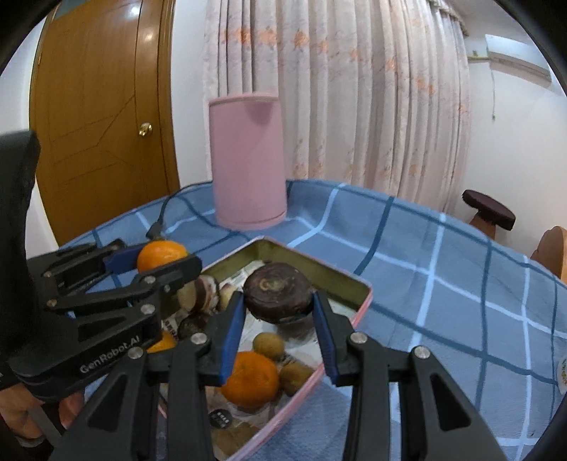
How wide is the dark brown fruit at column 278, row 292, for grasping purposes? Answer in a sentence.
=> The real-world width of the dark brown fruit at column 278, row 292 is close to 3.6 cm.
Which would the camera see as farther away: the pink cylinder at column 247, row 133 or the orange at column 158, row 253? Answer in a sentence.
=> Of the pink cylinder at column 247, row 133 and the orange at column 158, row 253, the one with the larger depth is the pink cylinder.
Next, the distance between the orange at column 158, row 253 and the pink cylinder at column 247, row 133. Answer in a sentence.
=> In the real scene, the orange at column 158, row 253 and the pink cylinder at column 247, row 133 are separated by 23.5 cm, point to point.
